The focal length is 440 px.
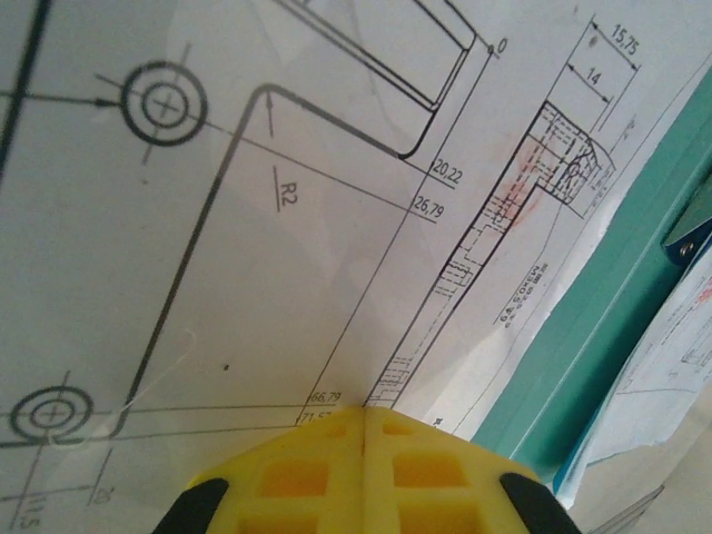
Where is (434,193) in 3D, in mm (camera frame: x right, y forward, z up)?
(13, 72, 12)

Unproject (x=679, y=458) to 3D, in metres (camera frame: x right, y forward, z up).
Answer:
(0.363, 0.488, -0.217)

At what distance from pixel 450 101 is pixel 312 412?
0.191 feet

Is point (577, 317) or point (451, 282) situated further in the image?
point (577, 317)

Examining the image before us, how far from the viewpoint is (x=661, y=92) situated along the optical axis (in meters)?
0.095

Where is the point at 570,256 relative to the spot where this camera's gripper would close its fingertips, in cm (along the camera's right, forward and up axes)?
(5.2, 1.5, 3.7)

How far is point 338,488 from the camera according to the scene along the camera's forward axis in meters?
0.061

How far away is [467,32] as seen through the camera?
6.0 cm

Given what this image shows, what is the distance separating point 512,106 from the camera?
0.072m

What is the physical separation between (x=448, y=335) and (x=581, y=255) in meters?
0.045

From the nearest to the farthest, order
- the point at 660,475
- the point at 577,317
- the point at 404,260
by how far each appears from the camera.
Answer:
the point at 404,260 < the point at 577,317 < the point at 660,475

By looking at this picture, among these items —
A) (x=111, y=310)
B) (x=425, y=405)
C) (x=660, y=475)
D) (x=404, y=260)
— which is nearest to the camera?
(x=111, y=310)

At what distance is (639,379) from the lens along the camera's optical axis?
182 mm

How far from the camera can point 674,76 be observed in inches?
3.76

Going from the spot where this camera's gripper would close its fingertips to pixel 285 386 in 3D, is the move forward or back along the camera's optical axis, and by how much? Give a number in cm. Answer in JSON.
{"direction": "back", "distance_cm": 2.0}

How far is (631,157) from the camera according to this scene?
102 mm

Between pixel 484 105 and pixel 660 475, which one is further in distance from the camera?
pixel 660 475

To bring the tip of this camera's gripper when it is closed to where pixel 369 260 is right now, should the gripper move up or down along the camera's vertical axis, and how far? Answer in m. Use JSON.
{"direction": "up", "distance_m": 0.036}

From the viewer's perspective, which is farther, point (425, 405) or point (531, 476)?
point (425, 405)

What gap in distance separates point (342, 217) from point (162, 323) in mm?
28

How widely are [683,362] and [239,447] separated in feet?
0.769

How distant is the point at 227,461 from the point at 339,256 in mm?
38

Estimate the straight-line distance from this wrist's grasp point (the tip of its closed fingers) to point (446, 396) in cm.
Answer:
2.5

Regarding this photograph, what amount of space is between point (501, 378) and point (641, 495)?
0.476 meters

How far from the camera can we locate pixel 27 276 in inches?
1.76

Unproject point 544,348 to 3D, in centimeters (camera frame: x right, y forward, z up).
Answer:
(5.4, 12.5, -2.4)

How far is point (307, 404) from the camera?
79 millimetres
